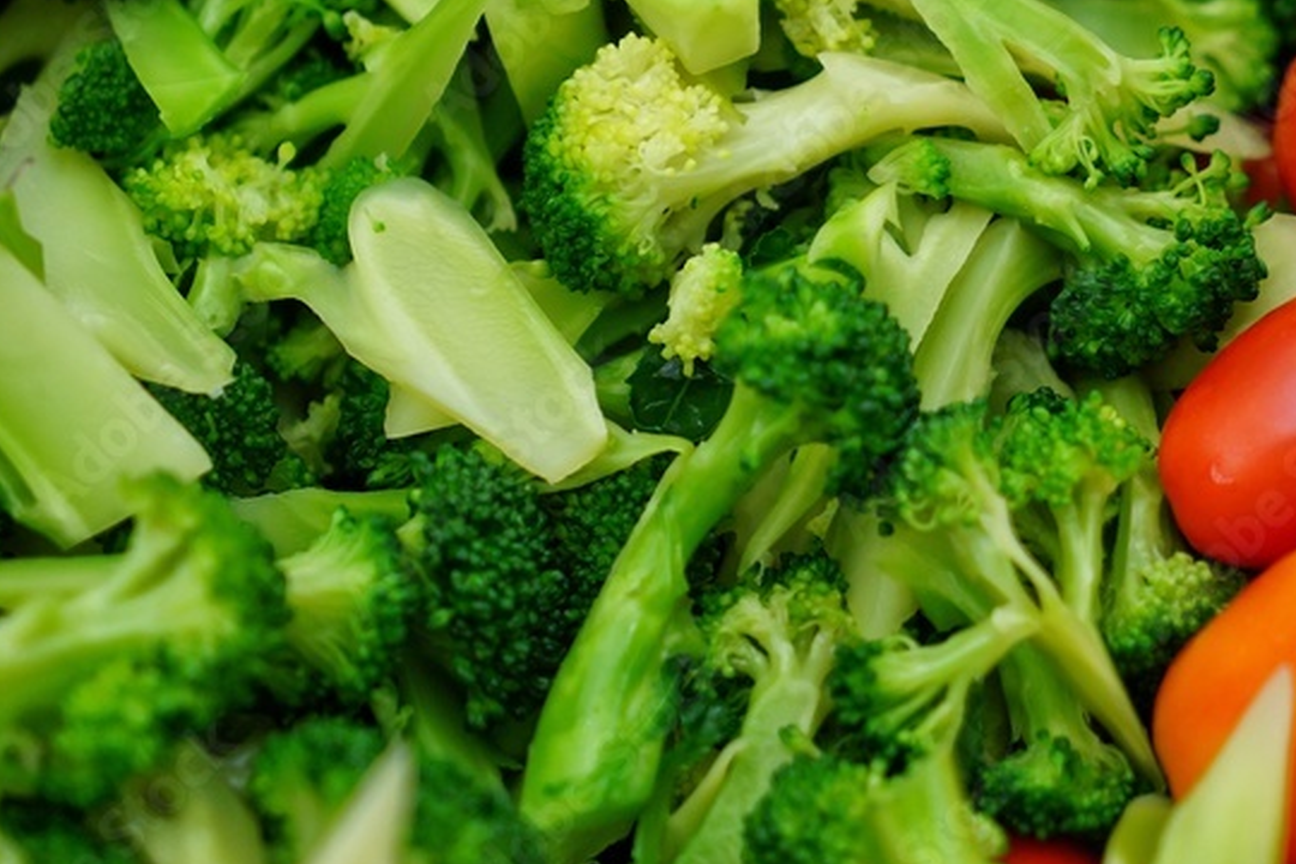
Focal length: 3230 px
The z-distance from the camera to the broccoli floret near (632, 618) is 32.4 centimetres.
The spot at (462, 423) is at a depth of 34.1 centimetres.
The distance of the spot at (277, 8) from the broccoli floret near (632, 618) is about 8.7 centimetres.
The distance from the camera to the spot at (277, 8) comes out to 36.4 centimetres.
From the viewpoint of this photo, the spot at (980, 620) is 32.7 centimetres away.
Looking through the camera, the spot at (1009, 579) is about 32.3 centimetres away.
